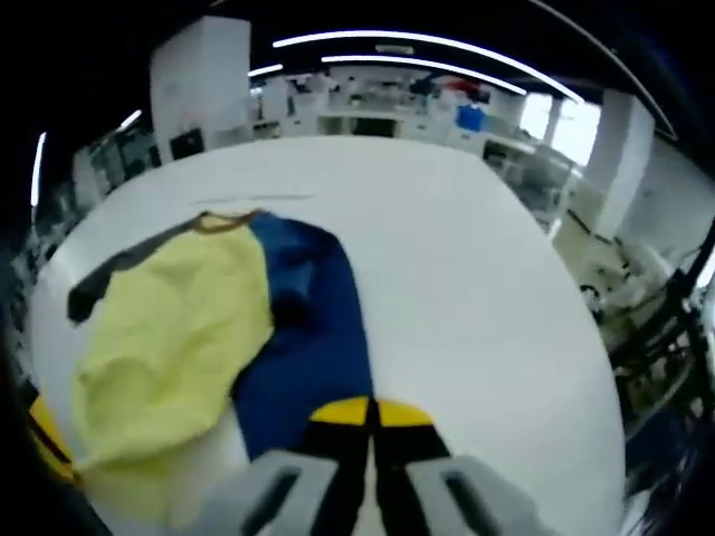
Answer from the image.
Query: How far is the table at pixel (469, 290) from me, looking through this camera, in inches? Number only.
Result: 9
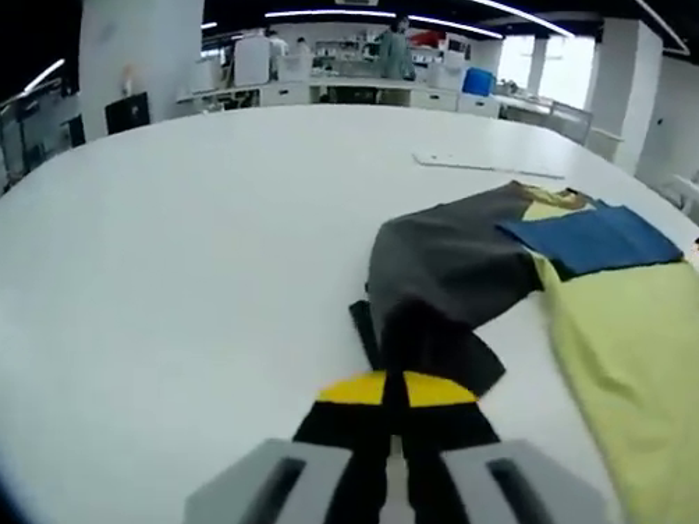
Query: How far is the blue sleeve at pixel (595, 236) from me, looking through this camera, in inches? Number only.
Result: 10
